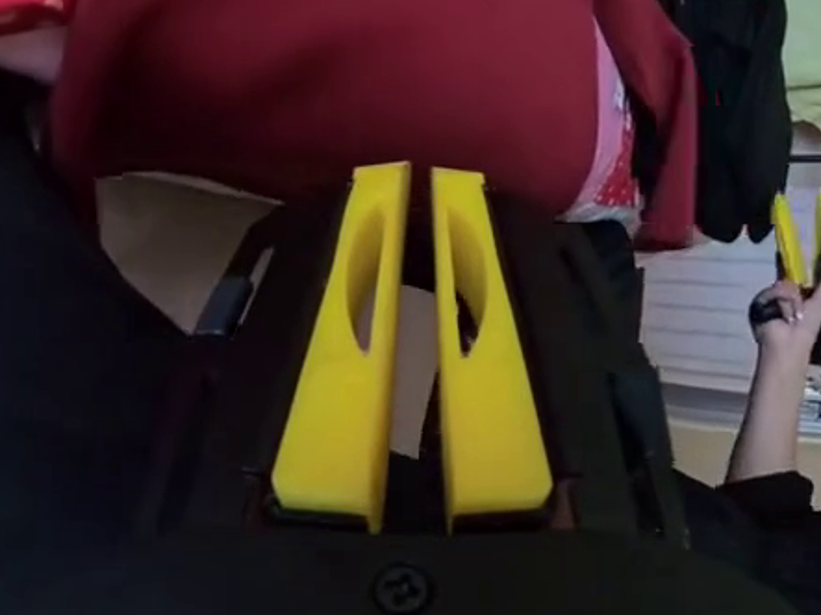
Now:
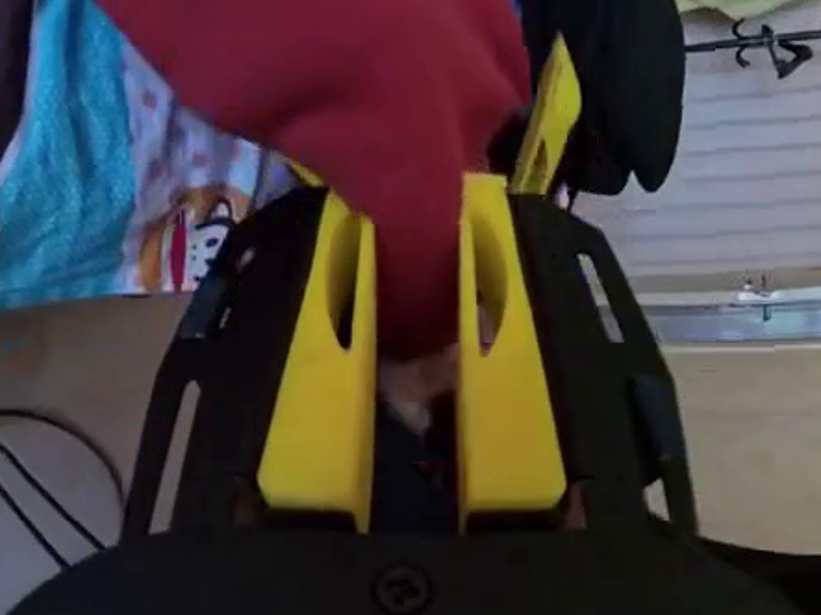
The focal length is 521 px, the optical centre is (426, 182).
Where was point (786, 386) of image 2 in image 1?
out of view
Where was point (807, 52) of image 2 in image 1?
out of view
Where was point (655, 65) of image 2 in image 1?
[773, 146]
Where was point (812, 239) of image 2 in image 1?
out of view
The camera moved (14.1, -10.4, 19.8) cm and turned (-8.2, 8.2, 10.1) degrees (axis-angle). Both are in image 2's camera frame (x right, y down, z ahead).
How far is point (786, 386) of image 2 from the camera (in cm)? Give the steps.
Same point in image 1: out of view, so can't triangulate
Estimated depth ~ 119.0 cm
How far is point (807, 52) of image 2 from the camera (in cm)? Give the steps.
Same point in image 1: out of view, so can't triangulate
Estimated depth ~ 187.1 cm
